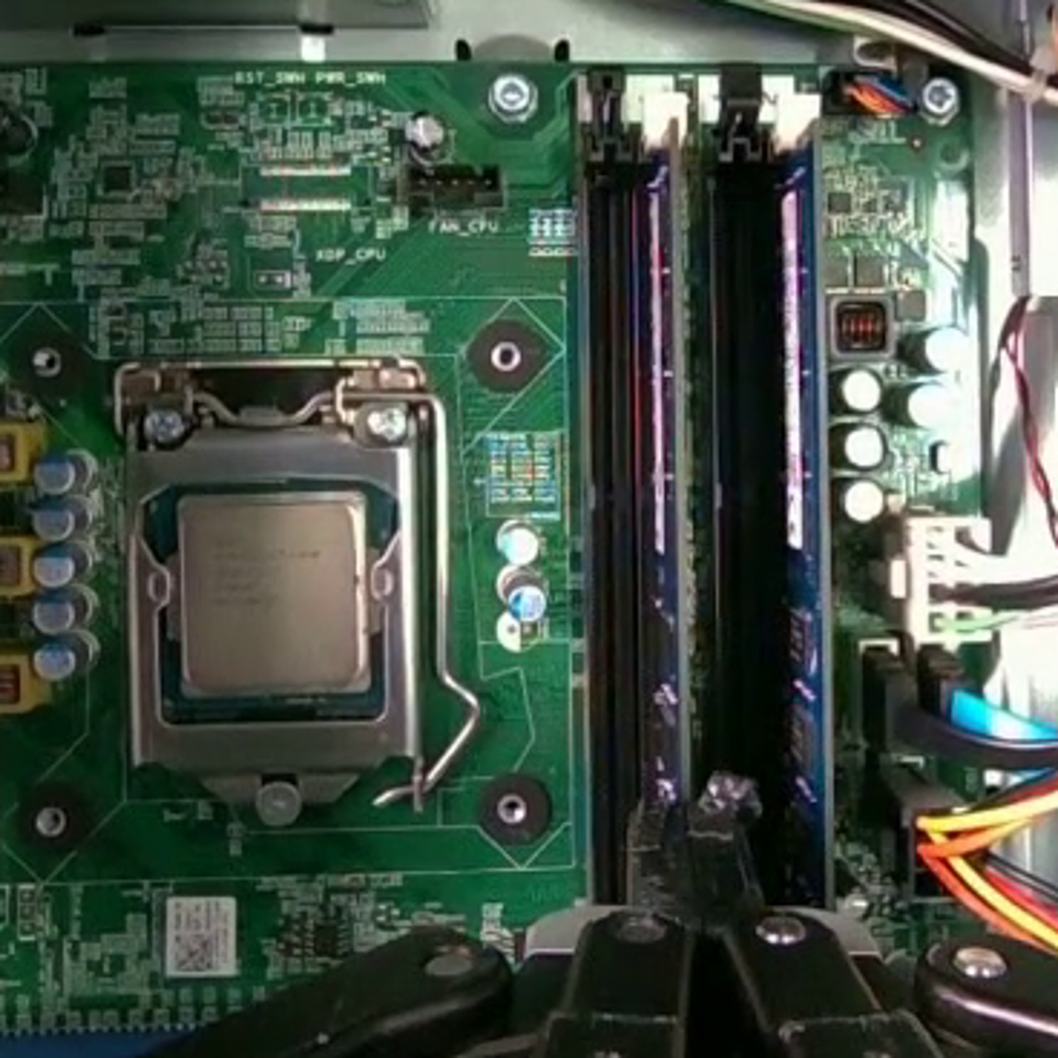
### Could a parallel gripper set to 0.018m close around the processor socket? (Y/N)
N

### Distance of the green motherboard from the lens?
0.189m

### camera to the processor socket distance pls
0.182m

